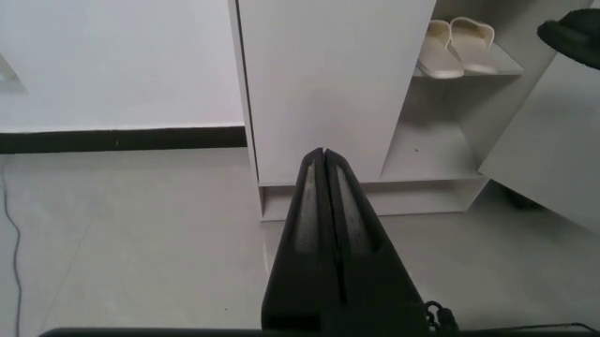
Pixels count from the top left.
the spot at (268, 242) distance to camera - 714 mm
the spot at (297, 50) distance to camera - 418 mm
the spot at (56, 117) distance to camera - 796 mm
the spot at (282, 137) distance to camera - 532 mm
